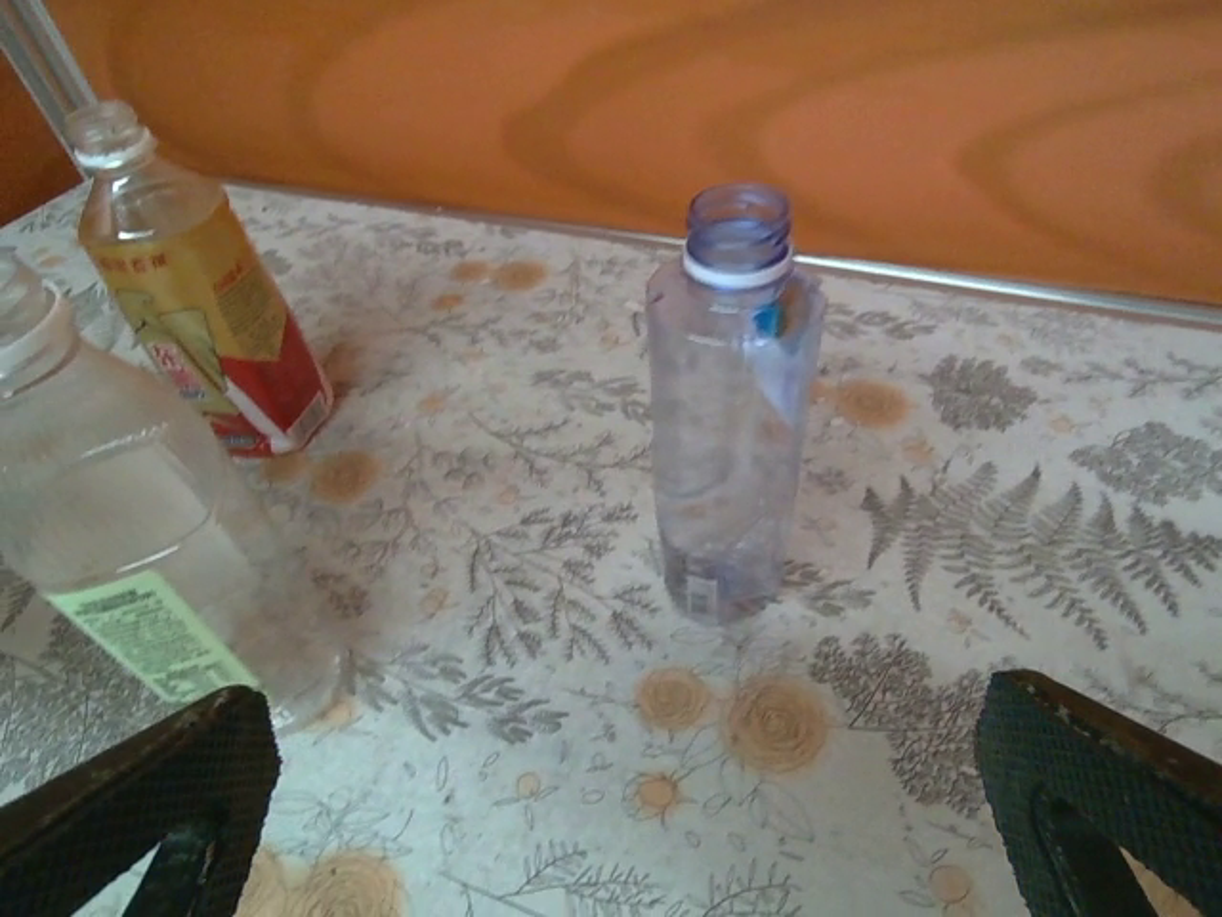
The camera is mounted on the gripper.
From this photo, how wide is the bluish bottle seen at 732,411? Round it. 5 cm.
